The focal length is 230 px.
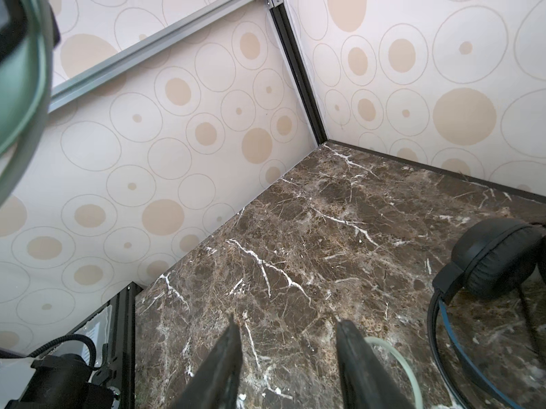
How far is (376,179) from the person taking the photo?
52.6 cm

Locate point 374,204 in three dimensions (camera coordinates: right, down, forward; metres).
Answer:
(0.220, 0.000, 0.478)

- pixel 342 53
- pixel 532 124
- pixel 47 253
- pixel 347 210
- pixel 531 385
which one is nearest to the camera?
pixel 531 385

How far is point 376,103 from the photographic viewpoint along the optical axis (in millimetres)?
537

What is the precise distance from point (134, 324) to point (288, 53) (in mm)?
771

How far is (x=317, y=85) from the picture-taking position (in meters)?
0.682

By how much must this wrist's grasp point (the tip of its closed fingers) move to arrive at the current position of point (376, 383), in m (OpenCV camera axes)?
(0.022, -0.004, -0.034)

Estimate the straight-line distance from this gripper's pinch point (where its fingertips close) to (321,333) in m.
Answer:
0.302

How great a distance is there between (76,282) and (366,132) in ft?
2.799

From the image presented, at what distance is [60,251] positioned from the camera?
0.595 metres

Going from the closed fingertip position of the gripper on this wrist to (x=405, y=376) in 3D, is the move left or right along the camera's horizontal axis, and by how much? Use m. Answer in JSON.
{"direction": "right", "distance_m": 0.158}

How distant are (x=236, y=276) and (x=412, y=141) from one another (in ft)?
1.634

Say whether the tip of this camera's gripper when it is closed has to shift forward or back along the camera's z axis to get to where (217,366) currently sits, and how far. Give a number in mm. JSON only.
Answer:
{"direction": "back", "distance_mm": 24}

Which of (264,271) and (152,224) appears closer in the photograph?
(264,271)

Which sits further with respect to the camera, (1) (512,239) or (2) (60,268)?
(2) (60,268)

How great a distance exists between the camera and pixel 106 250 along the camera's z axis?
63.9cm

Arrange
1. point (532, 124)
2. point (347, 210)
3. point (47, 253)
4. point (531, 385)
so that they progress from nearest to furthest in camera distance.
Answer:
point (531, 385) → point (532, 124) → point (347, 210) → point (47, 253)

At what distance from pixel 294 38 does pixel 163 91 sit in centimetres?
37.4

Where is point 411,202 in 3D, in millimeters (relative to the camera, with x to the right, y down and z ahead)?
(278, -4, 437)

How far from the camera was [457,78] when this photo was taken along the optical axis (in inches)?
14.39

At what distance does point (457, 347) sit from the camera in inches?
9.13

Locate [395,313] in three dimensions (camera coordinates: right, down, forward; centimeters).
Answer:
(18.0, 14.9, 32.3)

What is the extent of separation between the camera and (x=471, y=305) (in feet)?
0.937

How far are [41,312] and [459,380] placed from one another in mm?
876

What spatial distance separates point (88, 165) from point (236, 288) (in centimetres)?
43.0

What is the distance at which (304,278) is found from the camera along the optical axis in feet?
1.431
